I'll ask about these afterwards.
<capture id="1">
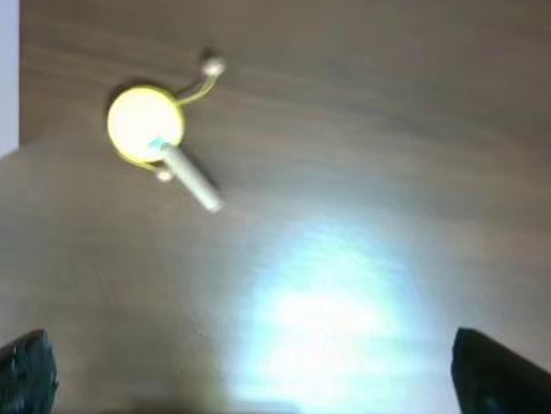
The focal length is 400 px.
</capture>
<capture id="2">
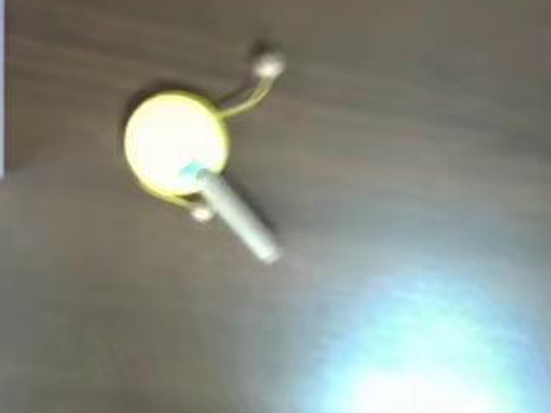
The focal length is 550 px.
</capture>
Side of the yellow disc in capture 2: left.
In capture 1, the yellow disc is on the left.
